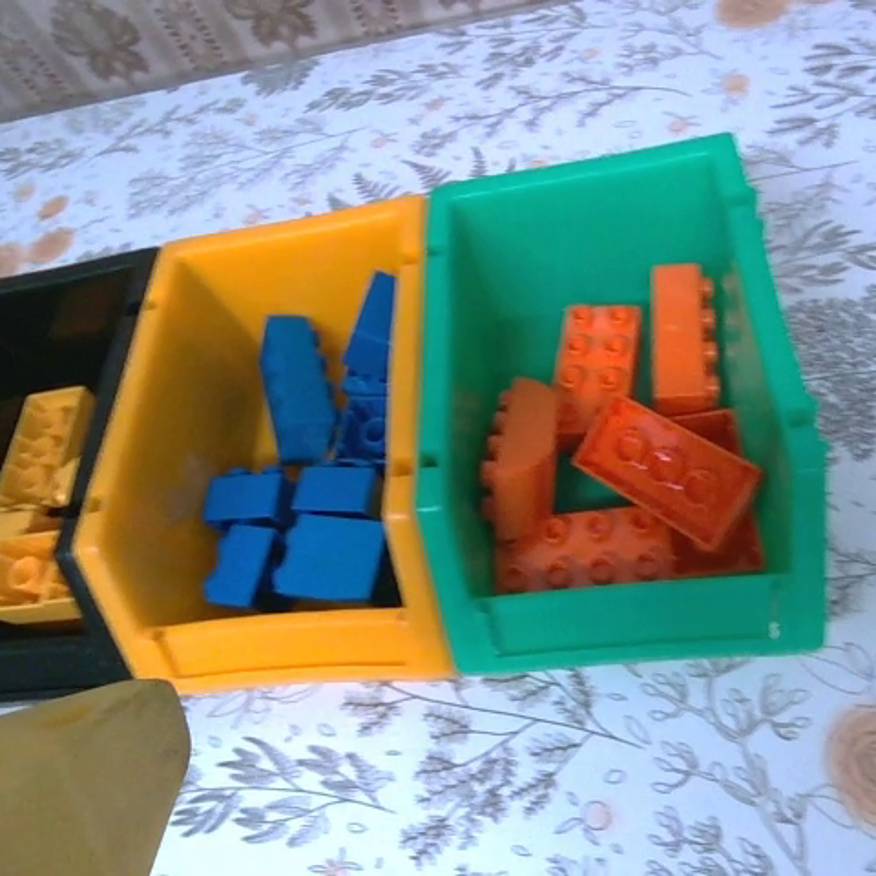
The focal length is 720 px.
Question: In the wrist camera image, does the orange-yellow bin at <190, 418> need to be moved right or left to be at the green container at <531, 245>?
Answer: right

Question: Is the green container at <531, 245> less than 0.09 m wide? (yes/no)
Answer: no

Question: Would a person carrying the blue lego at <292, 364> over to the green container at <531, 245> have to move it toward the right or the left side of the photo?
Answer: right

